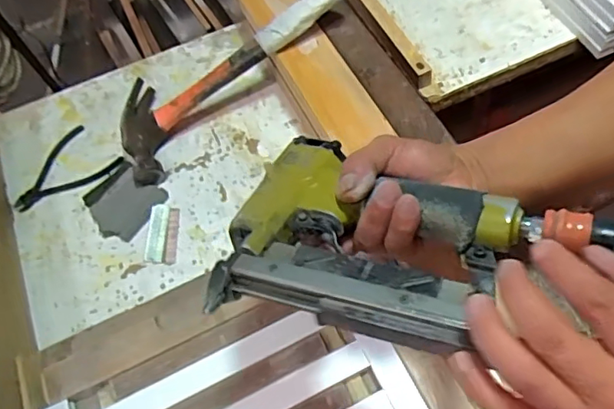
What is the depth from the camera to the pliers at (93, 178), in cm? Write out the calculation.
Opposite edges: (84, 127), (17, 211)
Physical size across the view ≈ 12.0 cm
Size in the image = √((84 - 17)² + (211 - 127)²) = 107 px
Focal length ≈ 550 px
Distance from the camera = focal length · physical size / size in the image = 550 · 12.0 / 107 = 61.7 cm
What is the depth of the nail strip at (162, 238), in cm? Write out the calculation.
Opposite edges: (166, 203), (158, 265)
Physical size across the view ≈ 6.3 cm
Size in the image = √((166 - 158)² + (265 - 203)²) = 63 px
Distance from the camera = focal length · physical size / size in the image = 550 · 6.3 / 63 = 55.0 cm
